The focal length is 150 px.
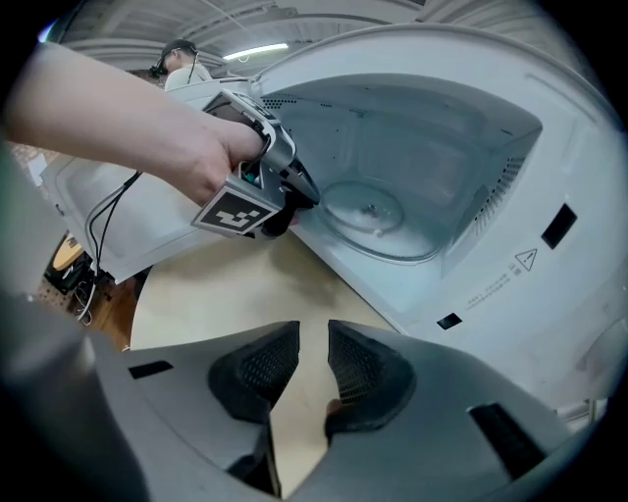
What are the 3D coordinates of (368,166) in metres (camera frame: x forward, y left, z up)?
(0.339, -0.149, 0.213)

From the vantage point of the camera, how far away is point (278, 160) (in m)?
0.124

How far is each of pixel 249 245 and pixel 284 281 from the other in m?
0.103

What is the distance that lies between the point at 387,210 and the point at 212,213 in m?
0.297

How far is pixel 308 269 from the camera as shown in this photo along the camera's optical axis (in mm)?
231

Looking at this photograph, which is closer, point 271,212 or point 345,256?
point 271,212

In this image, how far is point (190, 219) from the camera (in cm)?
21.7

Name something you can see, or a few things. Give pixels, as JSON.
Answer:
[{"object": "clear glass turntable plate", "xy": [369, 212]}]

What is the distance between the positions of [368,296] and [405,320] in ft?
0.166

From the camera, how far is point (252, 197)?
3.83 inches

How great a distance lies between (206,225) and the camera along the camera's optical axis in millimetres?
106

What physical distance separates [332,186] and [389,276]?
0.246m

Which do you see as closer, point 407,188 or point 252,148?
point 252,148

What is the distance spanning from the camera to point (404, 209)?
0.924 feet

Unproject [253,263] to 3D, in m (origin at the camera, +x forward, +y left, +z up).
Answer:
(0.235, 0.094, -0.025)

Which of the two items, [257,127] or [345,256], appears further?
[345,256]

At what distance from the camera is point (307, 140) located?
266mm

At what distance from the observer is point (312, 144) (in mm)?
280
